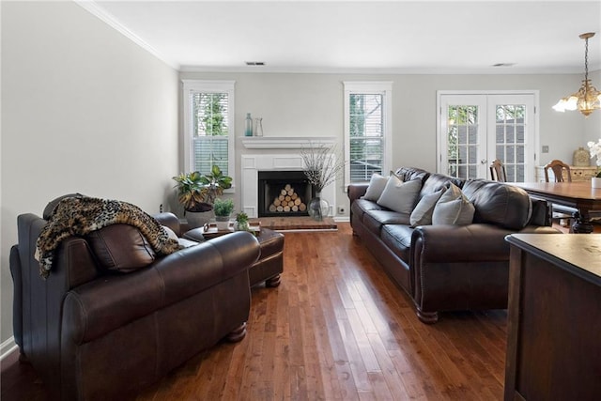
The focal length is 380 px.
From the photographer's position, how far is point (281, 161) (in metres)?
6.29

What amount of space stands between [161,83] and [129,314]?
178 inches

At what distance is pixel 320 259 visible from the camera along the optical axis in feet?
13.9

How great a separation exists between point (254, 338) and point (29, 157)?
1929 millimetres

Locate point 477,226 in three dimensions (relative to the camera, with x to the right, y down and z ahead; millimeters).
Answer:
(1203, 179, 2613)

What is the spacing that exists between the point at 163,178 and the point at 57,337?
4.11 meters

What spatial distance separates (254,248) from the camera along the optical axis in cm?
233

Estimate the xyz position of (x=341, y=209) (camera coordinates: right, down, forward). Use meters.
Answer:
(0.70, 0.16, 6.59)

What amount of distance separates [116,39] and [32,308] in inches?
122

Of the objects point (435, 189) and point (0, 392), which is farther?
point (435, 189)

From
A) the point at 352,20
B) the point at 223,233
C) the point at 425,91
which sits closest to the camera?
the point at 223,233

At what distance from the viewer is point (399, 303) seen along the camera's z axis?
2.99 meters

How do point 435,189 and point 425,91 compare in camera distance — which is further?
point 425,91

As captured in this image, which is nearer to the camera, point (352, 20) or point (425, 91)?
point (352, 20)

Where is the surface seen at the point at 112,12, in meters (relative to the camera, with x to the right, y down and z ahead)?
(-1.83, -1.83, 3.74)

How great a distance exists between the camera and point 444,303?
259 centimetres

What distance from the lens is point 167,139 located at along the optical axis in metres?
5.68

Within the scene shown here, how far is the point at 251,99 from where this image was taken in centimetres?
629

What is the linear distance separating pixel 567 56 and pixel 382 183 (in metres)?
3.56

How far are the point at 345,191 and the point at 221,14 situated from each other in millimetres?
3552

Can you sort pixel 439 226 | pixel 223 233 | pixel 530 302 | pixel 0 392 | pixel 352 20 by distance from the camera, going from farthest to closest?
pixel 352 20 > pixel 223 233 > pixel 439 226 > pixel 0 392 > pixel 530 302

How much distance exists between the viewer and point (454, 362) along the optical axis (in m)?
2.14

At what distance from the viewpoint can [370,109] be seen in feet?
21.4
